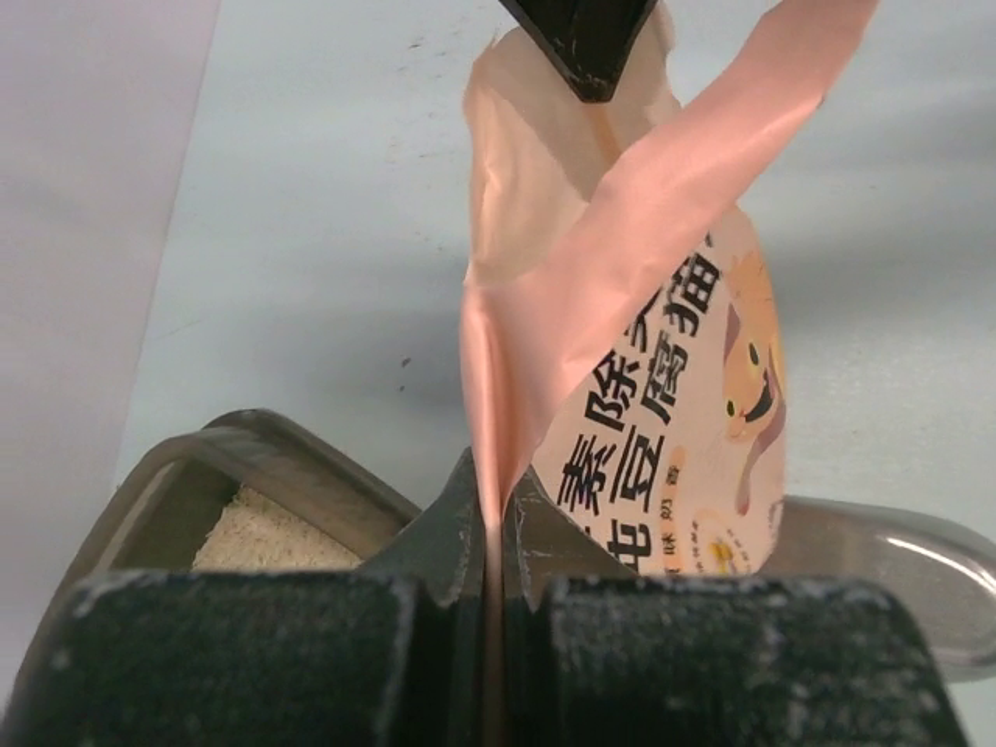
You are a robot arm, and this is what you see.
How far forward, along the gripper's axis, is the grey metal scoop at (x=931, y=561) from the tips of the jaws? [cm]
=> 3.4
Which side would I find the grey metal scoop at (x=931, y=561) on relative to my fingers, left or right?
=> right
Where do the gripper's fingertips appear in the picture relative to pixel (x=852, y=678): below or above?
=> above
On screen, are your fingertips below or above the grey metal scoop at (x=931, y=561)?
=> above
